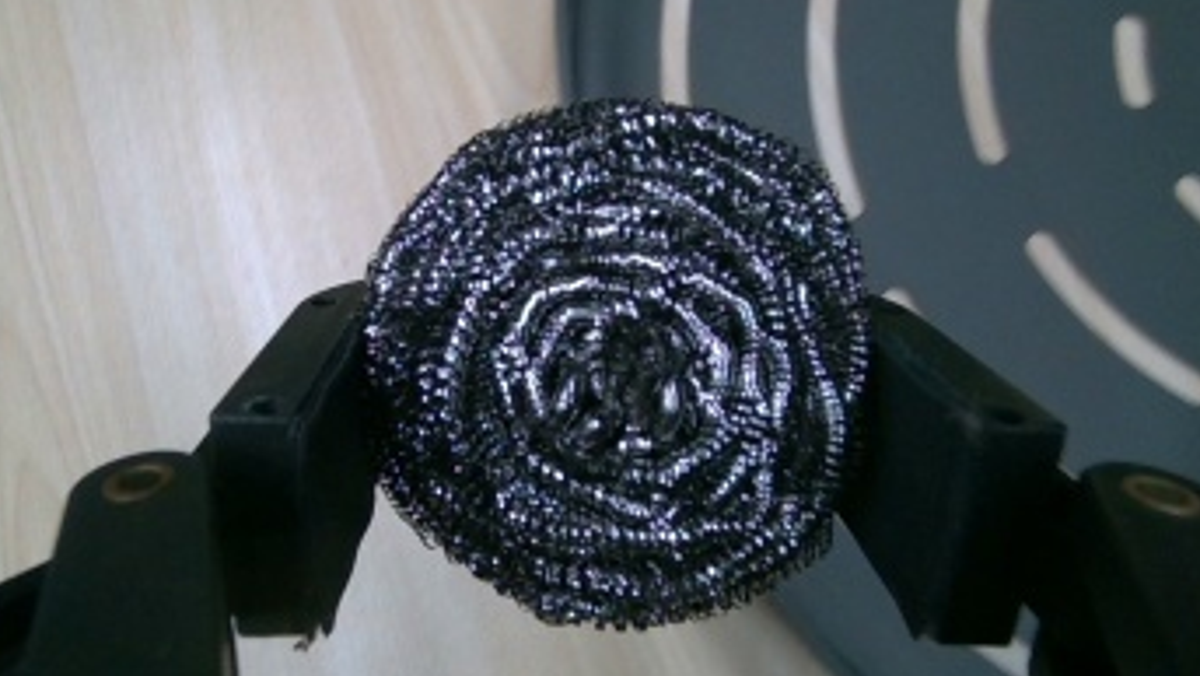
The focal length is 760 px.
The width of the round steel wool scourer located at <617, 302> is 0.047 m.
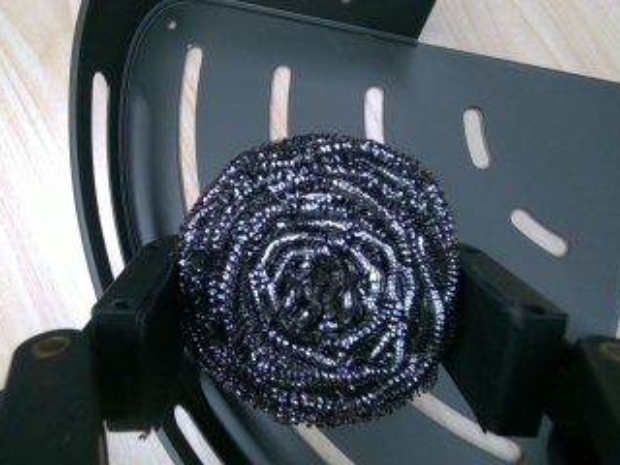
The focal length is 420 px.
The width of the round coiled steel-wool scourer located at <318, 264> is 0.047 m.
